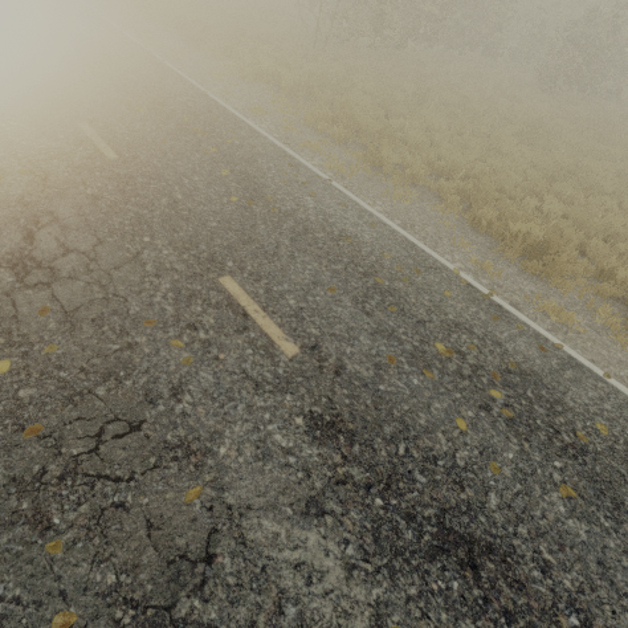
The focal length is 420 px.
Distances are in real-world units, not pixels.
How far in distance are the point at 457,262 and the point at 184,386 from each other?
5294 millimetres

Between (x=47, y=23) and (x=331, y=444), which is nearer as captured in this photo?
(x=331, y=444)

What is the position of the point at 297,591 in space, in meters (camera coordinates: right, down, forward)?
(-0.13, 2.05, 3.29)

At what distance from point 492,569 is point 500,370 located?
245 cm

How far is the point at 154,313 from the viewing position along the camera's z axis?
16.0 feet

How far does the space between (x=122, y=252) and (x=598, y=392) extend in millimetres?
6480

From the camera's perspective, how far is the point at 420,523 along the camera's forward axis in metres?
3.83

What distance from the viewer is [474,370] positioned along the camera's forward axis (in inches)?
212

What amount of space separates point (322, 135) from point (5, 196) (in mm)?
7202

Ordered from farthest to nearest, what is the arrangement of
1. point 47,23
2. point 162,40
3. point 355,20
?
point 355,20, point 162,40, point 47,23

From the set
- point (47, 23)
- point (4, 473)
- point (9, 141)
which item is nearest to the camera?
point (4, 473)

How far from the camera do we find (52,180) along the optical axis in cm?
626

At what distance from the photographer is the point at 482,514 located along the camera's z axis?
4023 mm

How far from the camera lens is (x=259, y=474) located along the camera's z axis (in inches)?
151

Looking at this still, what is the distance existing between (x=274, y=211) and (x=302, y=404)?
3709mm

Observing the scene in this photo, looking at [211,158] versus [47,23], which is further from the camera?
[47,23]

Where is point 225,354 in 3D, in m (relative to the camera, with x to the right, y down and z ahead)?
(-0.97, 0.43, 4.67)

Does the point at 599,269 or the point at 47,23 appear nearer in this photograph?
the point at 599,269

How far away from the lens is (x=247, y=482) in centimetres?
376

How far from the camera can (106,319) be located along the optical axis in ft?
15.3

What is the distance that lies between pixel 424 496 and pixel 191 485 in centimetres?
209

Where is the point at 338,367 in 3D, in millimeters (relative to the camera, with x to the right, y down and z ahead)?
(273, 596, 4877)

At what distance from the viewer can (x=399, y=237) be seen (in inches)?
292
